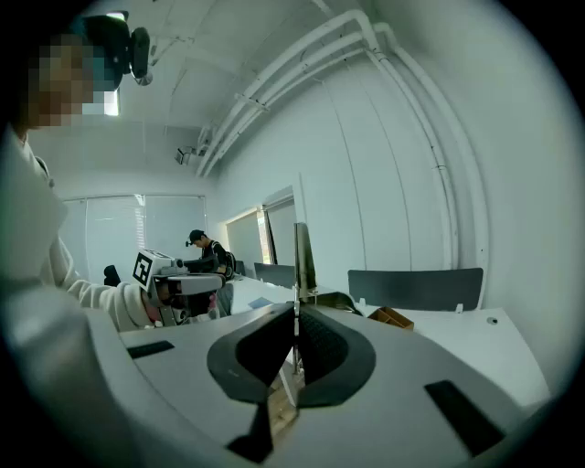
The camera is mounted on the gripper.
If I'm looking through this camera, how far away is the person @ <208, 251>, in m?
1.60
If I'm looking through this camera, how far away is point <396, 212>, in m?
0.75
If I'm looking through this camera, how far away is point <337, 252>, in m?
1.05
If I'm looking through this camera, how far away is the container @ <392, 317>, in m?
0.52
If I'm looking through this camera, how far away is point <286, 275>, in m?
1.30
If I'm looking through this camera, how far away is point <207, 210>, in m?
2.49
